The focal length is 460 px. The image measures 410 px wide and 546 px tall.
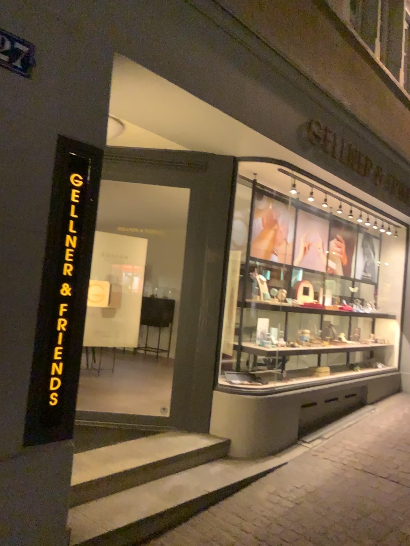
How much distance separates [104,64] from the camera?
2297 millimetres

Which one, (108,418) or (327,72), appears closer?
(108,418)

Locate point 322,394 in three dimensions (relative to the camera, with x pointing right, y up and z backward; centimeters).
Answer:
(118, -128, -459)

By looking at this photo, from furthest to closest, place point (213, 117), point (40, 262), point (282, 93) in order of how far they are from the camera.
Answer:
point (282, 93) → point (213, 117) → point (40, 262)

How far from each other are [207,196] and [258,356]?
1636 millimetres

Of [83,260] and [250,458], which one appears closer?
[83,260]

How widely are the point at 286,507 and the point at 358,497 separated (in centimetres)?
56

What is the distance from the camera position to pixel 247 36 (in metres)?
3.16

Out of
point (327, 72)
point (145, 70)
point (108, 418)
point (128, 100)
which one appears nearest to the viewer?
point (145, 70)

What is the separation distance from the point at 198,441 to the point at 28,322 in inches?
77.1

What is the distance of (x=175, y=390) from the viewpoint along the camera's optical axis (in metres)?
3.81

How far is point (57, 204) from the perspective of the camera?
83.6 inches

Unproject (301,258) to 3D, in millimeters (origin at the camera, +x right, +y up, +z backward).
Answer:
(1029, 95, -4863)

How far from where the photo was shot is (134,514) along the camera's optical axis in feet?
8.48

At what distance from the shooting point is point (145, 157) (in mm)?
3855

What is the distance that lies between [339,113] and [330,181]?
0.63 meters

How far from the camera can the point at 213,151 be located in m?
3.78

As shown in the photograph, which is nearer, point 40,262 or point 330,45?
point 40,262

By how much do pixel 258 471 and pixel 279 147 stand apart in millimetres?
2471

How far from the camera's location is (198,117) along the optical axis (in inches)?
122

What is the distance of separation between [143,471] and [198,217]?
2.03 m

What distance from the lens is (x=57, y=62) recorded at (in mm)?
2104

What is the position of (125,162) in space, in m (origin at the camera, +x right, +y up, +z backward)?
(-0.66, 0.88, -3.86)
